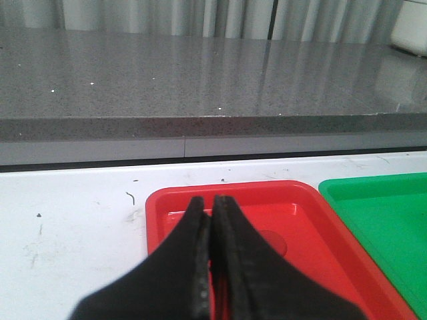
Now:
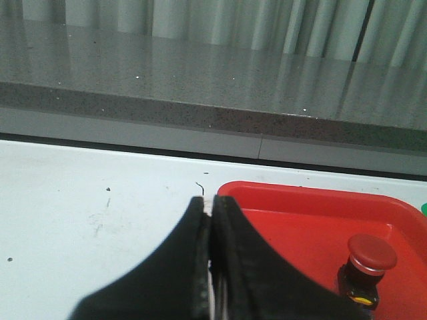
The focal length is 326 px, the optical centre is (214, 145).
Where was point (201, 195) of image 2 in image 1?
[133, 205]
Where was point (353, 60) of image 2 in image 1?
[269, 38]
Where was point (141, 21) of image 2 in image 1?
[51, 13]
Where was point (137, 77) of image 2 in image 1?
[53, 90]
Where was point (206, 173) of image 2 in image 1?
[136, 181]
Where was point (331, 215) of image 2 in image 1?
[248, 204]
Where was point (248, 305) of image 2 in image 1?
on the gripper
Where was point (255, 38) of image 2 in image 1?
[173, 23]
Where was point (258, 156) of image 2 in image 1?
[184, 154]
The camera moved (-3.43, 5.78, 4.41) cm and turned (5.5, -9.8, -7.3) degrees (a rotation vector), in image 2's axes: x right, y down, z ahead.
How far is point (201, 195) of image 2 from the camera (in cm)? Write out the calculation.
Same point in image 1: (133, 205)
Lens distortion: small
Without the rotation = (133, 205) rotated by (-5.5, 9.8, 7.3) degrees = (180, 228)
Disparity in y = 228 - 195 = 33 px
Pixels from centre = 228 - 145 = 83 px
Depth = (focal length * move down - pixels from centre * move ahead) / disparity = (326 * 5.78 - 83 * 4.41) / 33 = (1884.28 - 366.03) / 33 = 1518.25 / 33 = 46.0 cm
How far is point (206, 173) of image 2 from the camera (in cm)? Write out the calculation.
Same point in image 1: (136, 181)
Lens distortion: small
Without the rotation = (136, 181) rotated by (-5.5, 9.8, 7.3) degrees = (187, 205)
Disparity in y = 205 - 173 = 32 px
Pixels from centre = 205 - 145 = 60 px
Depth = (focal length * move down - pixels from centre * move ahead) / disparity = (326 * 5.78 - 60 * 4.41) / 32 = (1884.28 - 264.6) / 32 = 1619.68 / 32 = 50.6 cm
